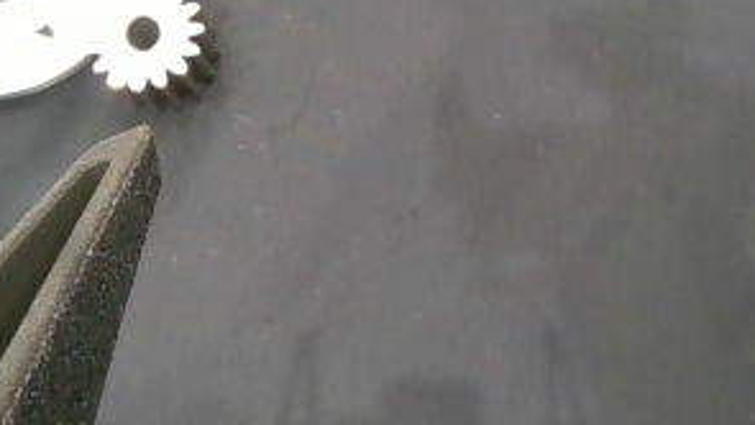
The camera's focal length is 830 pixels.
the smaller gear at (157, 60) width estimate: 4 cm
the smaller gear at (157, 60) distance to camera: 35 cm
